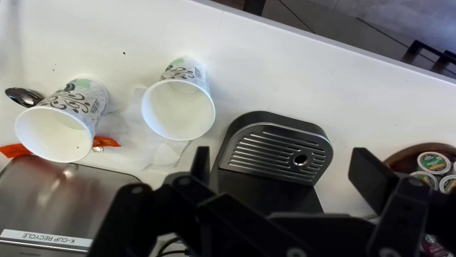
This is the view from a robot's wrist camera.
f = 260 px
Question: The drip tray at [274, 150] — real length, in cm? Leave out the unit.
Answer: 20.1

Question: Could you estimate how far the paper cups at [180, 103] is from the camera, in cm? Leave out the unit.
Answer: 38.3

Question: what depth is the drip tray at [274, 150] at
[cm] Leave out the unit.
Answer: 46.4

